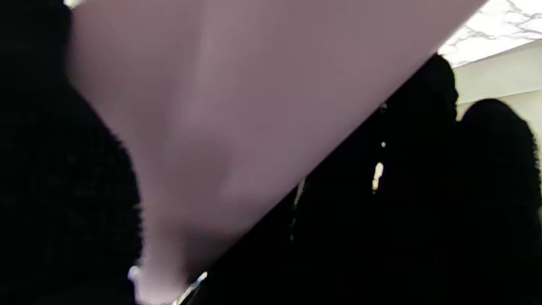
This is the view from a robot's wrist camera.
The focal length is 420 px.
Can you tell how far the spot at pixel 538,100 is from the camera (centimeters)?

52.8 centimeters

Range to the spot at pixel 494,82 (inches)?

22.3 inches

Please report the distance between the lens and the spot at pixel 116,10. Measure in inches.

3.3 inches

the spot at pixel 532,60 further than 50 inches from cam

no

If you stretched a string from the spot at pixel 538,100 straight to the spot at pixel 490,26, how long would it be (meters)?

0.206 meters

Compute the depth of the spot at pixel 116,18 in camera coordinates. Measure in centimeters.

8.5 centimeters

